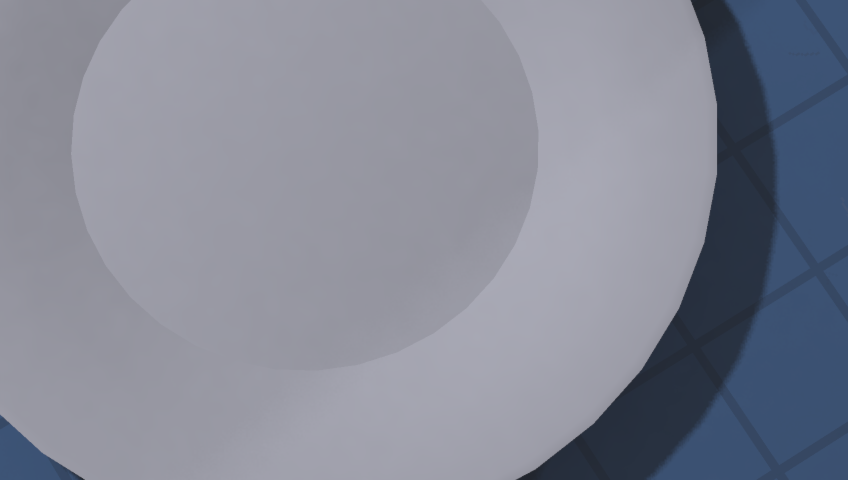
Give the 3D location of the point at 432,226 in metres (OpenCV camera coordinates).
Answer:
(0.002, -0.004, 0.760)

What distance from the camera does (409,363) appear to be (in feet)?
2.453

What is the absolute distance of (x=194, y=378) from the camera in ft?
2.440

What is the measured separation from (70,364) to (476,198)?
0.126 metres

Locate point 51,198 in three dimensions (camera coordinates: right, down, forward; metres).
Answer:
(-0.107, -0.012, 0.758)

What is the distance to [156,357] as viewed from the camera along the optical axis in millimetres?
745

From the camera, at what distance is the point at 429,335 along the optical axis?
0.752 meters

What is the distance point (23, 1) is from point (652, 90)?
18.5cm

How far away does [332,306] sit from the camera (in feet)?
2.471

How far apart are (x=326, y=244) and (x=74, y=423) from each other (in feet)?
0.294

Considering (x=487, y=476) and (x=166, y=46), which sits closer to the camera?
(x=487, y=476)

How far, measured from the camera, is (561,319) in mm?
745

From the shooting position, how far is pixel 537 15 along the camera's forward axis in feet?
2.539

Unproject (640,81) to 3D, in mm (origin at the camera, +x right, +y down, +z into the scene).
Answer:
(63, -46, 762)

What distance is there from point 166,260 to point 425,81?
0.303 ft

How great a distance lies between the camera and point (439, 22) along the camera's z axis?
0.776 m

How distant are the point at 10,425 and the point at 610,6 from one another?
0.694ft

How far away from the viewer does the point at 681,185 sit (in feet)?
2.460

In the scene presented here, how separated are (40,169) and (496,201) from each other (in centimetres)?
13.2
